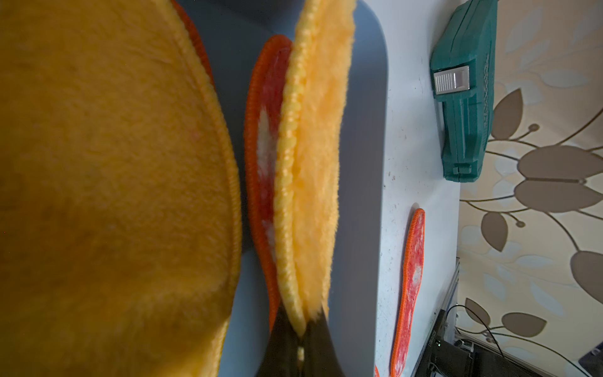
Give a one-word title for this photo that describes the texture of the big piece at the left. Fuzzy
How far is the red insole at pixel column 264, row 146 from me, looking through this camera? Approx. 0.10 meters.
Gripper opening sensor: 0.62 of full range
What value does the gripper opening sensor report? The gripper opening sensor reads 0.62 of full range.
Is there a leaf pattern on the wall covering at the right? Yes, there are leaves on it.
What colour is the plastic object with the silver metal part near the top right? It is teal green.
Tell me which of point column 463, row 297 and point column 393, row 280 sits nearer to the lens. Point column 393, row 280.
